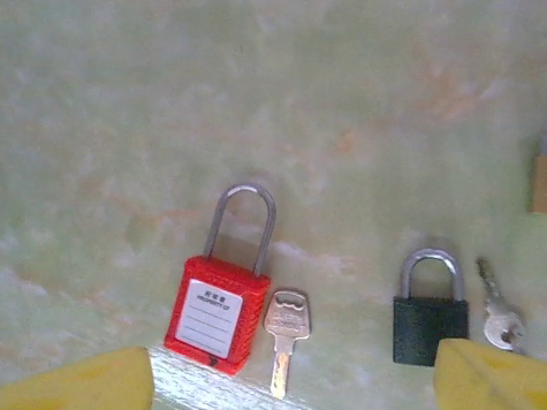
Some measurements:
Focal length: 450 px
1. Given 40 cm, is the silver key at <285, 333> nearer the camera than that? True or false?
true
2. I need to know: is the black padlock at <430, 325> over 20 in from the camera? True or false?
false
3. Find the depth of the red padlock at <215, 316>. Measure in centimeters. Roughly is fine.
21 cm
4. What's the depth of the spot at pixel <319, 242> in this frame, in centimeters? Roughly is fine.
22 cm
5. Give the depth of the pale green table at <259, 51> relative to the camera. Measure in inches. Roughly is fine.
9 in
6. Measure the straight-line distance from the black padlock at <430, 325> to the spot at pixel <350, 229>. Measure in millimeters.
55 mm
